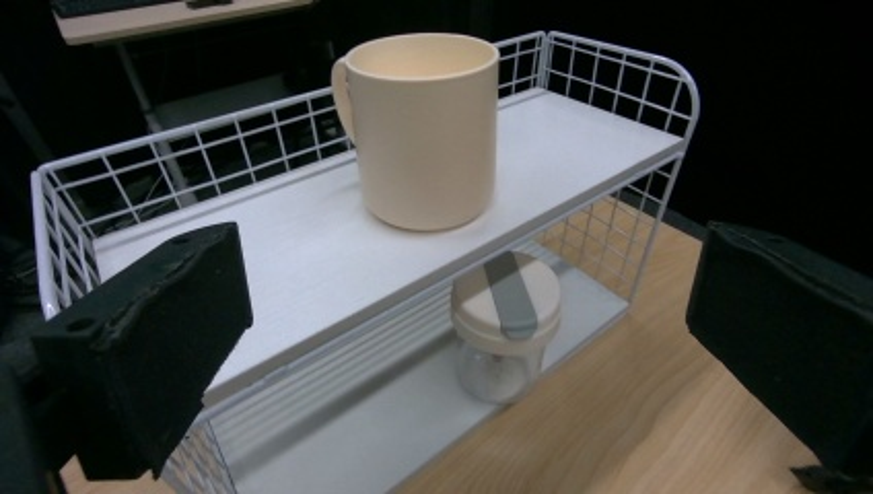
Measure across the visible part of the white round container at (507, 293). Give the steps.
True span ≈ 7.1 cm
Edges: (454, 327), (556, 327)
Span in the image = 556 - 454 = 102 px
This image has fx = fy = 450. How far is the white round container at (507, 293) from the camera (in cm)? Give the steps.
Distance = focal length × true span / span in the image = 450 × 7.1 / 102 = 31.3 cm
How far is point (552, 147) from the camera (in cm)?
34.0
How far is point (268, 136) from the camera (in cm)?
217.3
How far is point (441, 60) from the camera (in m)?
0.283
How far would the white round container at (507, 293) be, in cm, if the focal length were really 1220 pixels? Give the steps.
Distance = focal length × true span / span in the image = 1220 × 7.1 / 102 = 84.9 cm
